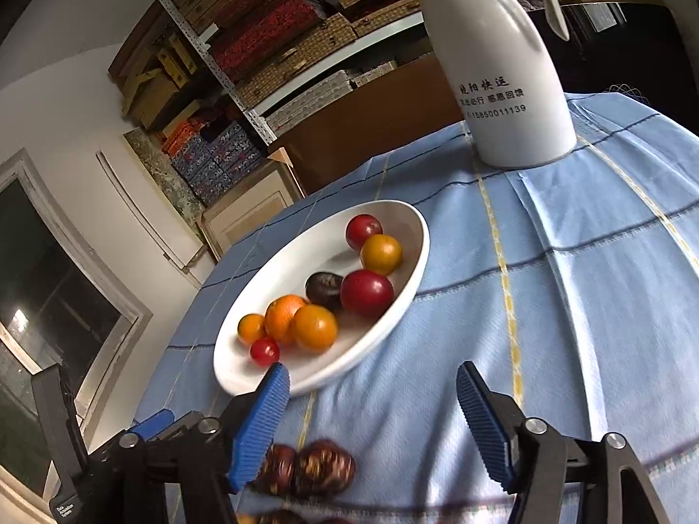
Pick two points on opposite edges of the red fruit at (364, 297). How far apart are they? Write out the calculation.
Real span ≈ 3.3 cm
Edges: (358, 314), (374, 273)
Apparent span = √((374 - 358)² + (314 - 273)²) = 44 px
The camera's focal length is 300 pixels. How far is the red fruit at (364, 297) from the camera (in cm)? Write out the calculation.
Distance = focal length · real span / apparent span = 300 · 3.3 / 44 = 22.5 cm
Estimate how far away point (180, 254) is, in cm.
130.6
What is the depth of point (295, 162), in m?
1.159
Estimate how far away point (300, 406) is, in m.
0.225
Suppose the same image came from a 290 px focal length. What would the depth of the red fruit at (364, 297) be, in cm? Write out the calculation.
Distance = focal length · real span / apparent span = 290 · 3.3 / 44 = 21.8 cm
